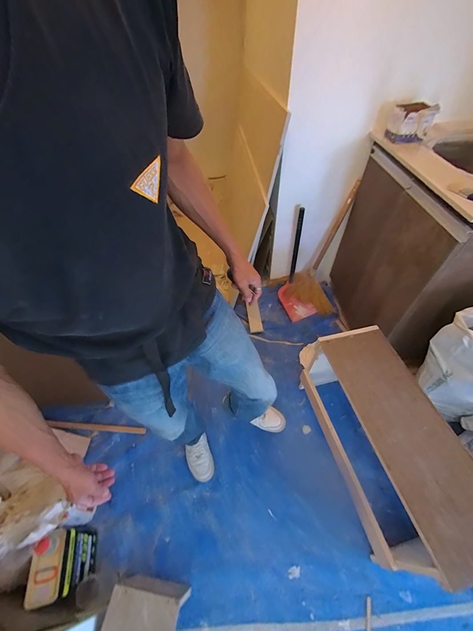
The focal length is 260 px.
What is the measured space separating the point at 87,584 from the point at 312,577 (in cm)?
74.8

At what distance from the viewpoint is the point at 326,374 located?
4.419 ft

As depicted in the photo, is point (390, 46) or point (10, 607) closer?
point (10, 607)

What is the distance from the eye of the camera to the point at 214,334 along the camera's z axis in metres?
0.572

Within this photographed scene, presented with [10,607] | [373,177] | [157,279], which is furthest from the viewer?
[373,177]

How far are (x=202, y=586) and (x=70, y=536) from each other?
47.2cm

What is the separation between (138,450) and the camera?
117.1 centimetres

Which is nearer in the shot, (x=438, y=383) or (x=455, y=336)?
(x=455, y=336)

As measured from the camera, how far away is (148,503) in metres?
1.049

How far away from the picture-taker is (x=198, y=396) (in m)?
1.289

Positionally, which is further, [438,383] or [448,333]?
[438,383]

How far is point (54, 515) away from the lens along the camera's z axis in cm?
80.7

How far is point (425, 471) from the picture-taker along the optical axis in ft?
2.445

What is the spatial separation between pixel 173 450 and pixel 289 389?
62.2 centimetres

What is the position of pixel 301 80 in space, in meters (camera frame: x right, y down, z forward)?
(0.327, -1.180, 1.325)

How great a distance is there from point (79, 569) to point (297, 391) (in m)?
1.049

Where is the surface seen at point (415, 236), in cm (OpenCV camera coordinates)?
(66.4, -29.1, 97.7)

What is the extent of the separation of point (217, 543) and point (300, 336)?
0.996m

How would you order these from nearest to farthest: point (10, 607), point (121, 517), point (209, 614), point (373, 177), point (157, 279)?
point (157, 279) → point (10, 607) → point (209, 614) → point (121, 517) → point (373, 177)

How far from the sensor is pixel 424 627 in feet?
2.848

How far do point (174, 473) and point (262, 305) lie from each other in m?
1.011

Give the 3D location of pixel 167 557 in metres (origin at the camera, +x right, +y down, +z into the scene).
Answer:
(-0.246, 0.867, 0.945)

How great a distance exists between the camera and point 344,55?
1152 millimetres
